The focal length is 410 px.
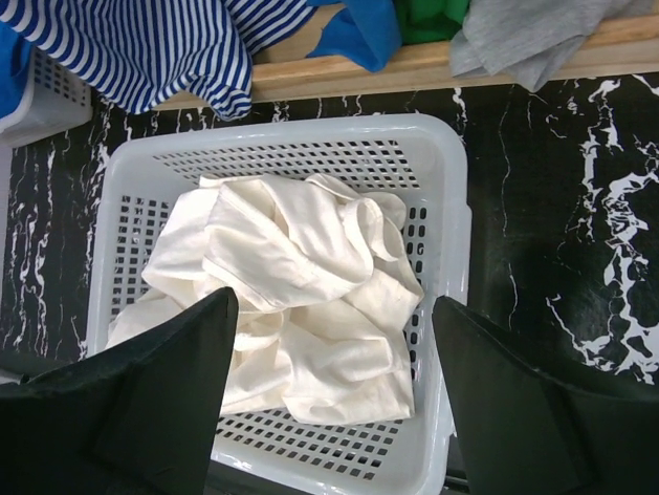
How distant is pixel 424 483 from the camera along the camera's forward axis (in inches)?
9.86

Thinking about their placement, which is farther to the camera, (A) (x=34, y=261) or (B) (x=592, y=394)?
(A) (x=34, y=261)

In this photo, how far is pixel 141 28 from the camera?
1.225 feet

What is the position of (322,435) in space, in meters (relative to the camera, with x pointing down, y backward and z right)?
(0.155, -0.334, -0.006)

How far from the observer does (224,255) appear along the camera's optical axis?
1.137 feet

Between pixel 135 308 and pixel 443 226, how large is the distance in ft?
0.905

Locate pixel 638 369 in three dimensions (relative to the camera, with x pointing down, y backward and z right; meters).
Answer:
(0.089, -0.291, 0.225)

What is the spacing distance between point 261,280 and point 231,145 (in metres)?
0.116

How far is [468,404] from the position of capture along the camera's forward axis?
109mm

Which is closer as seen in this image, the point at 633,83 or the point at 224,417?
the point at 633,83

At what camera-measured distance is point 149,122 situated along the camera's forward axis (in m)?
0.542

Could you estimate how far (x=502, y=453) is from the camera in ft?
0.287

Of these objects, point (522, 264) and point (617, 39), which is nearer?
point (617, 39)

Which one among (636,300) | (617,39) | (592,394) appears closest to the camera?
(592,394)

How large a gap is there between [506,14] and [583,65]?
0.082 metres

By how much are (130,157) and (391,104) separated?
0.256m

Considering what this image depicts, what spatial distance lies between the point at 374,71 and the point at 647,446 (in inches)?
12.86

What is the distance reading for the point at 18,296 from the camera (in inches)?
25.56

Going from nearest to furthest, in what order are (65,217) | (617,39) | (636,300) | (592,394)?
(592,394)
(617,39)
(636,300)
(65,217)

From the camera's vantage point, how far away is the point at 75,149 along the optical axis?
60.9 cm

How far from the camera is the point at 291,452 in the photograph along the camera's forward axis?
12.41 inches

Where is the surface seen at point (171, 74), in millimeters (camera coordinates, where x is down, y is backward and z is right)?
(-162, -386, -149)

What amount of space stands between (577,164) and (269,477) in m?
0.336
